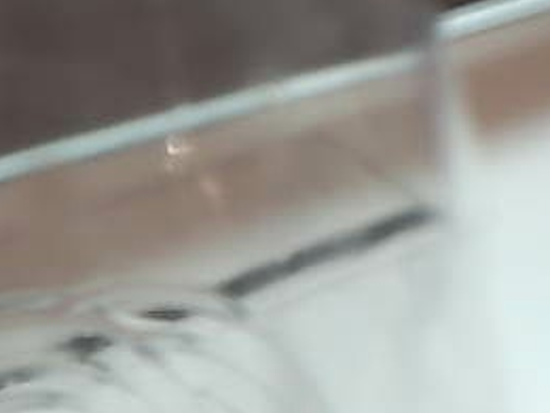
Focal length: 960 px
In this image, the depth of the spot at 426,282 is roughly forty centimetres.
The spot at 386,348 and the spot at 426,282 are five centimetres apart.
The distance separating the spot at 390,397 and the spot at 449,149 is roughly nineteen centimetres.
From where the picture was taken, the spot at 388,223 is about forty-three centimetres away.
